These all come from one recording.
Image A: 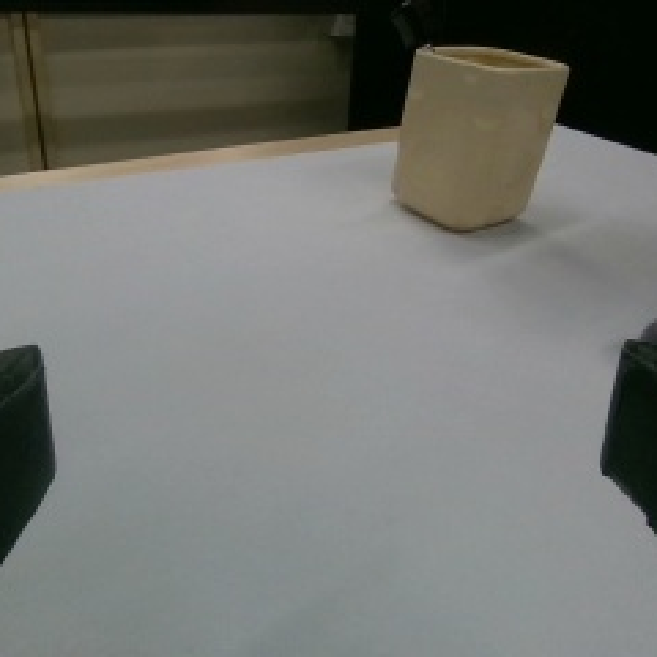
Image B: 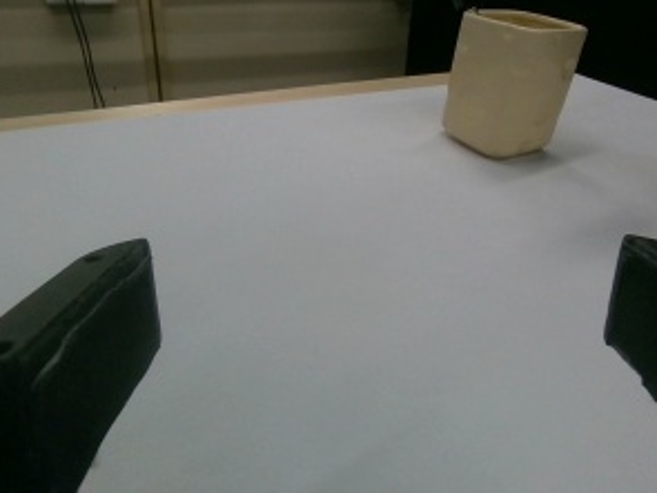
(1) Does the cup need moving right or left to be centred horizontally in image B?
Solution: left
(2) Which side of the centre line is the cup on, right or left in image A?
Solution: right
